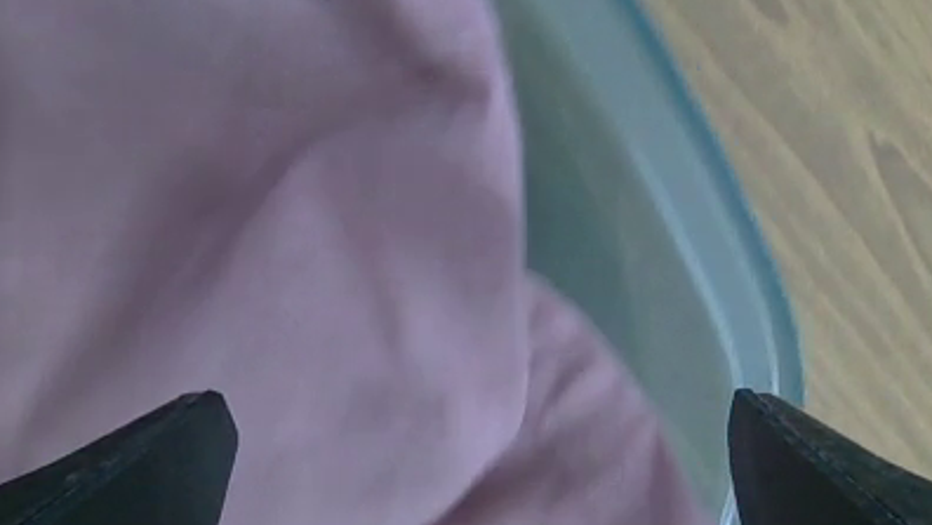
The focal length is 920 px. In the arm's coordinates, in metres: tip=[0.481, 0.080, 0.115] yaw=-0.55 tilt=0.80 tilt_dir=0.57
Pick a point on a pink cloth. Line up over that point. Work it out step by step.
Pink cloth: pixel (88, 173)
Where the gripper would land: (398, 352)
Error right in the picture ≈ -0.056 m
Error up in the picture ≈ 0.036 m
Picture right, in the arm's axes = (cos(yaw), sin(yaw)) = (cos(-0.55), sin(-0.55)) = (0.853, -0.523)
Picture up, in the arm's axes = (-sin(yaw), cos(yaw)) = (0.523, 0.853)
Move = error right · picture right + error up · picture up = -0.056 · (0.853, -0.523) + 0.036 · (0.523, 0.853) = (-0.029, 0.060) m
New position = tip + move = (0.481, 0.080) + (-0.029, 0.060) = (0.452, 0.140) m
Distance to move = √((-0.029)² + 0.060²) = 0.067 m
Lined up already (within 0.02 m)? 0.067 ≥ 0.02, so no
